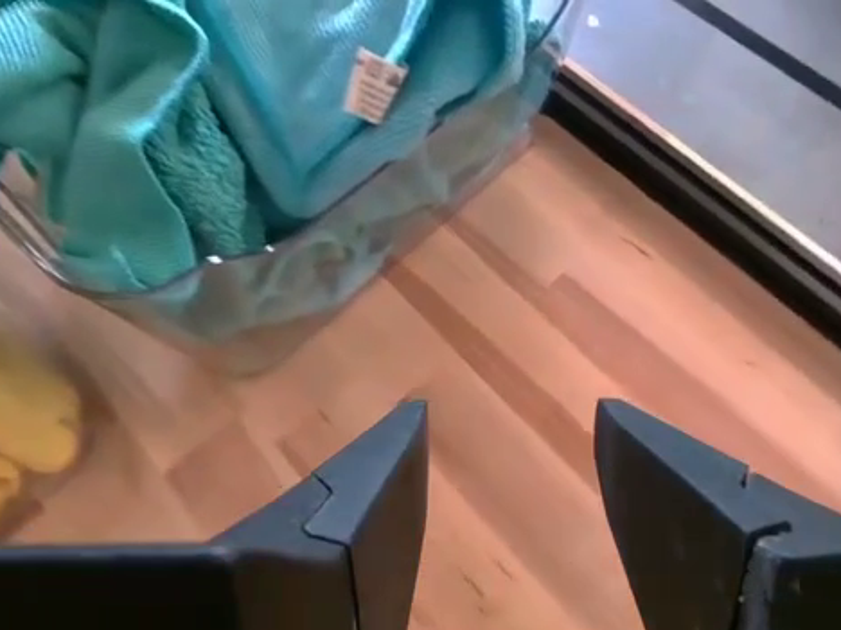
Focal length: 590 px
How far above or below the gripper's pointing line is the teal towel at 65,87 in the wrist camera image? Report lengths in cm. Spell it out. up: six centimetres
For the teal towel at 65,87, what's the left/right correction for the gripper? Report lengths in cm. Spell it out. left: fourteen centimetres
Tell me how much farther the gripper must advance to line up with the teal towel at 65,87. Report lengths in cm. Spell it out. eleven centimetres
